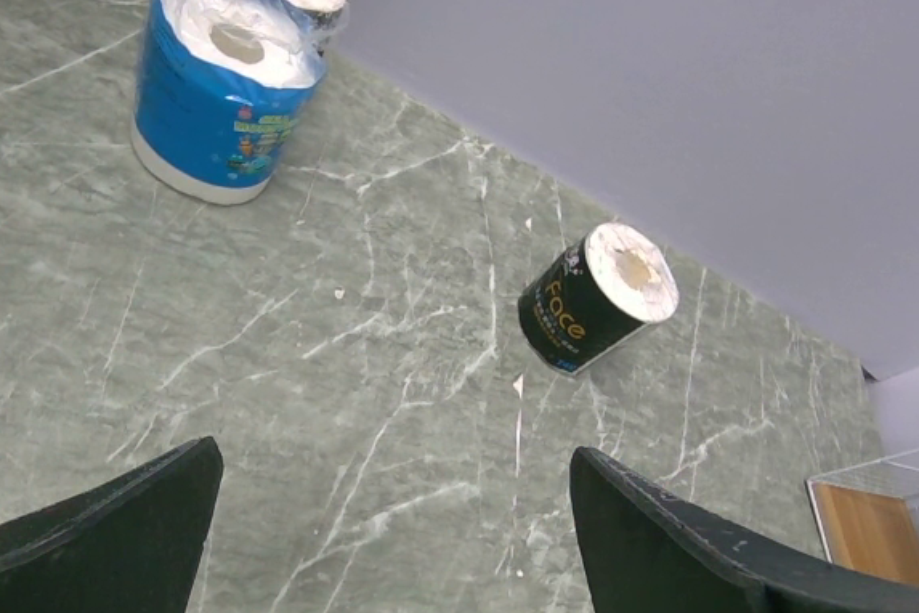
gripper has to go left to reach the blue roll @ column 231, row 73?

yes

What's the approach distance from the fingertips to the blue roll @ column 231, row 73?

The gripper's remaining advance to be level with the blue roll @ column 231, row 73 is 306 millimeters.

